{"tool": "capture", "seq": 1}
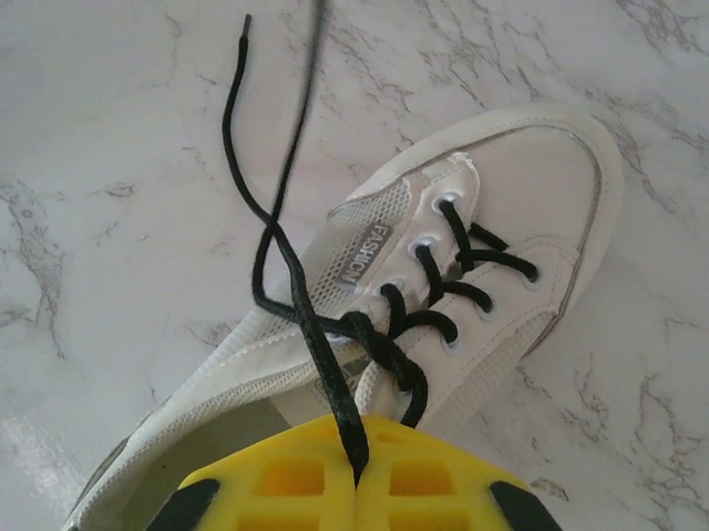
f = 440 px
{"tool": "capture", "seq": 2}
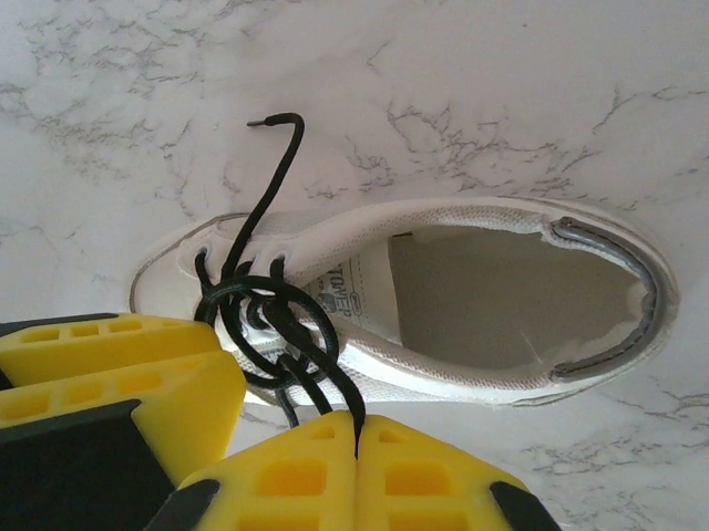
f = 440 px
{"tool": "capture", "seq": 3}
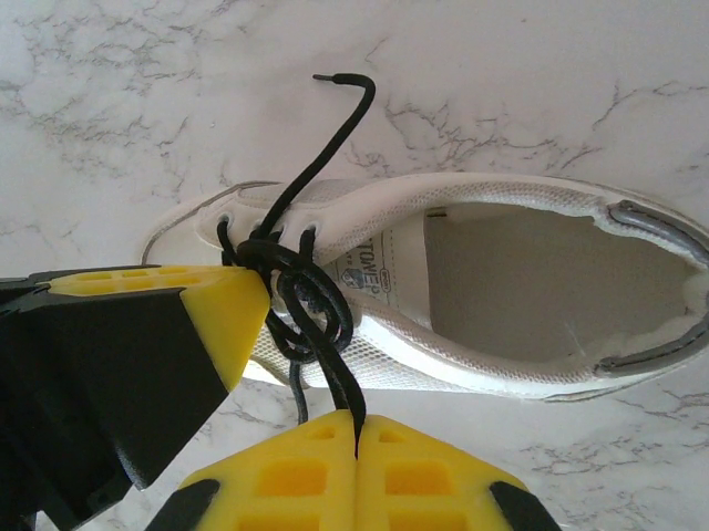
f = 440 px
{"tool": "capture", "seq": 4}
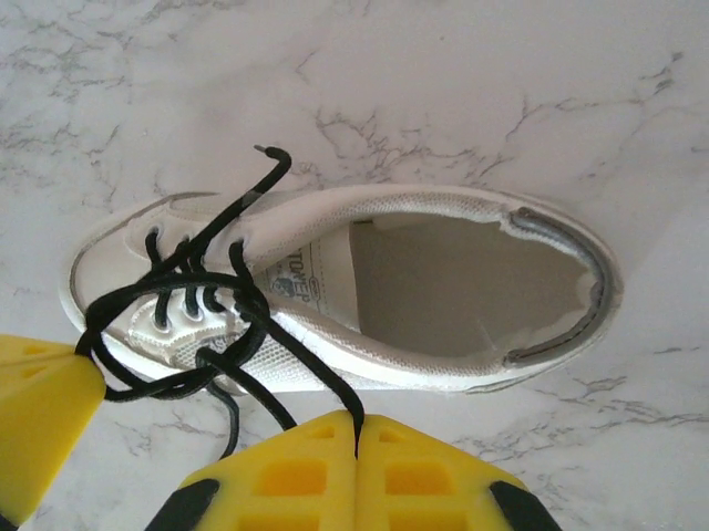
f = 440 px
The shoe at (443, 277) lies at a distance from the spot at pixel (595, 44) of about 10.9 cm.
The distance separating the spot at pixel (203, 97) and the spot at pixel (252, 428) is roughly 17.5 cm.
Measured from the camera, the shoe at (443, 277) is 18.1 cm away.
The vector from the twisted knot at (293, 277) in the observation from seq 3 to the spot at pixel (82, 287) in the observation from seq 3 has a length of 5.9 cm.
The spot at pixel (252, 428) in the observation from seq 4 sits 21.9 cm from the camera.
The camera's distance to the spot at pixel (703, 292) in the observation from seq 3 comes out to 13.5 cm.
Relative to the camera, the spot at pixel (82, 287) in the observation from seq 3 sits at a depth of 12.1 cm.
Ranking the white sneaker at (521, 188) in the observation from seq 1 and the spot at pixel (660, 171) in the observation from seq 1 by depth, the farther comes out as the spot at pixel (660, 171) in the observation from seq 1.
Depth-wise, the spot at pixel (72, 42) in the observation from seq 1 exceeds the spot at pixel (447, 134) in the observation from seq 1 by 6.3 cm.
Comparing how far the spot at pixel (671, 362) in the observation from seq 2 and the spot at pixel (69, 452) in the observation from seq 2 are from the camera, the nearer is the spot at pixel (69, 452) in the observation from seq 2.
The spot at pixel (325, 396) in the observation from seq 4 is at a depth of 20.6 cm.
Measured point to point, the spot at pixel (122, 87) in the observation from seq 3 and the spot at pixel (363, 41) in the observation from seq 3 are 17.2 cm apart.
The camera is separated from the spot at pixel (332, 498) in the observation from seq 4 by 6.1 cm.
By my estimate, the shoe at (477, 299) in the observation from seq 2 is 18.3 cm from the camera.
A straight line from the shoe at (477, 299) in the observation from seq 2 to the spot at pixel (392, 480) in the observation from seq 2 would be 12.3 cm long.
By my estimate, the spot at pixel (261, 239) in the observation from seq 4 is 13.0 cm from the camera.
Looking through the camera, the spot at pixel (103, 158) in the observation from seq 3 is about 28.8 cm away.
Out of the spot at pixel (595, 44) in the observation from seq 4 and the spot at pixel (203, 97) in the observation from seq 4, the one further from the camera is the spot at pixel (203, 97) in the observation from seq 4.
